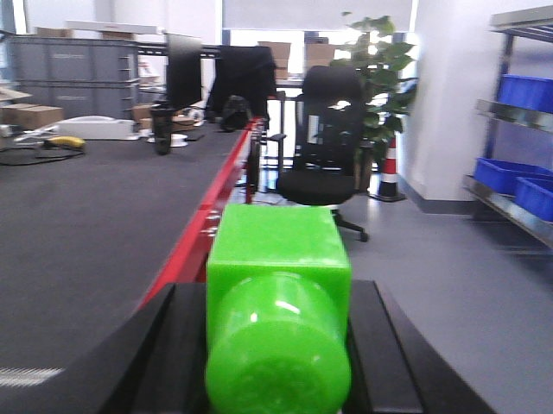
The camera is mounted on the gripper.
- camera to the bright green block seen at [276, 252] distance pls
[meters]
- About 0.095 meters
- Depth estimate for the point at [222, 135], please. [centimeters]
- About 225.6 centimeters
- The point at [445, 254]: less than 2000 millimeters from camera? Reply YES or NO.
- NO
